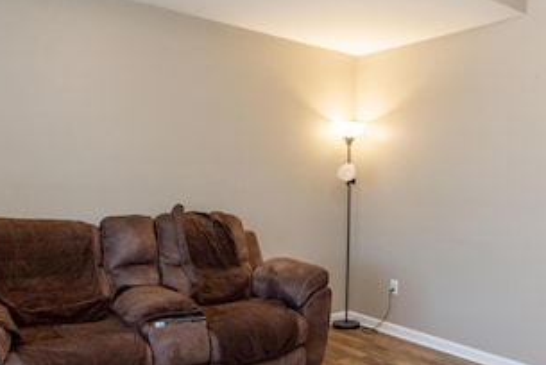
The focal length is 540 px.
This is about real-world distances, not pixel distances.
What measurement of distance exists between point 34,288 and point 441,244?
103 inches

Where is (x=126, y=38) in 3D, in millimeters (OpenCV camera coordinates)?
(-889, -879, 3491)

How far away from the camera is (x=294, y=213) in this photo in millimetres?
4278

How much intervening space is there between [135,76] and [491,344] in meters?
2.90

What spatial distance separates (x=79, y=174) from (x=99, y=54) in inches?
28.8

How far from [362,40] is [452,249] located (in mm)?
1687

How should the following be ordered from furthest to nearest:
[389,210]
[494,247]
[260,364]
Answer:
[389,210] → [494,247] → [260,364]

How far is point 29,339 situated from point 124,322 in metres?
0.44

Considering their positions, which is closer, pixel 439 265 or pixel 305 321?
pixel 305 321

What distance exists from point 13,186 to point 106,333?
110cm

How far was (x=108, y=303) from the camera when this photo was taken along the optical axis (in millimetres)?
3021

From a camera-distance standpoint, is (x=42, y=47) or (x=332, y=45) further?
(x=332, y=45)

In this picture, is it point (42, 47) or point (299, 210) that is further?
point (299, 210)

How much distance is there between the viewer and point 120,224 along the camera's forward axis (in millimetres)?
3276

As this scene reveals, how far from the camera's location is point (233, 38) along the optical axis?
3.94m

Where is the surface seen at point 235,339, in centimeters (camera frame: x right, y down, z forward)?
(-19, 83, 281)

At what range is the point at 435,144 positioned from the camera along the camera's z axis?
384cm

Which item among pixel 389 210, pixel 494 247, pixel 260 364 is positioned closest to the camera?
pixel 260 364

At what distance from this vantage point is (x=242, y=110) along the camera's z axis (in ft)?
13.1

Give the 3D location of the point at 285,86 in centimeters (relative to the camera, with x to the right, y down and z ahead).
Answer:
(11, -72, 419)

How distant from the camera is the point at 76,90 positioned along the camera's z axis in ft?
10.9

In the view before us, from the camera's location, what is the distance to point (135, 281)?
3.17 meters

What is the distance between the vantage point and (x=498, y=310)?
11.1 feet
